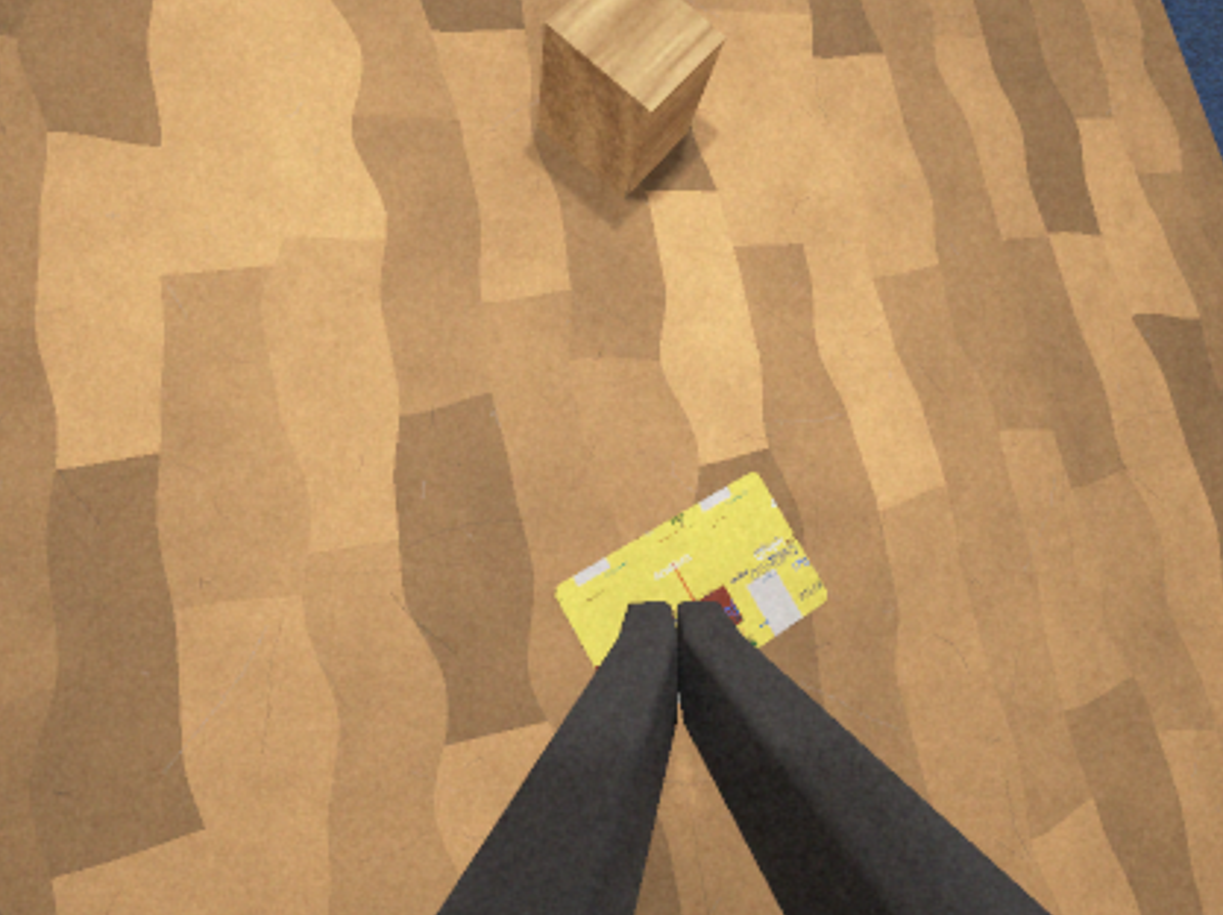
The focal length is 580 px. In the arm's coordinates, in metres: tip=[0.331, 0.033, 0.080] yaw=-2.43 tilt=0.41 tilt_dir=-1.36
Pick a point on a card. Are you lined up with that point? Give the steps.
Card: at (702, 561)
Going straight down, the gripper lands at: (614, 624)
Offset right in the image ≈ 0.031 m
Offset up in the image ≈ 0.021 m
Image right, in the arm's axes = (cos(yaw), sin(yaw)) = (cos(-2.43), sin(-2.43)) = (-0.757, -0.653)
Image up, in the arm's axes = (-sin(yaw), cos(yaw)) = (0.653, -0.757)
Move = offset right * image right + offset up * image up = 0.031 * (-0.757, -0.653) + 0.021 * (0.653, -0.757) = (-0.010, -0.036) m
Target = tip + move = (0.331, 0.033) + (-0.010, -0.036) = (0.321, -0.003) m
Distance to move = sqrt((-0.010)^2 + (-0.036)^2) = 0.037 m
Lined up (within 0.02 m)? 0.037 >= 0.02, so no
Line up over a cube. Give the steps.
Cube: at (623, 74)
Going straight down, the gripper lands at: (614, 624)
Offset right in the image ≈ -0.005 m
Offset up in the image ≈ 0.173 m
Image right, in the arm's axes = (cos(yaw), sin(yaw)) = (cos(-2.43), sin(-2.43)) = (-0.757, -0.653)
Image up, in the arm's axes = (-sin(yaw), cos(yaw)) = (0.653, -0.757)
Move = offset right * image right + offset up * image up = -0.005 * (-0.757, -0.653) + 0.173 * (0.653, -0.757) = (0.117, -0.128) m
Target = tip + move = (0.331, 0.033) + (0.117, -0.128) = (0.448, -0.095) m
Distance to move = sqrt(0.117^2 + (-0.128)^2) = 0.173 m
Lined up before moving (within 0.02 m)? 0.173 >= 0.02, so no
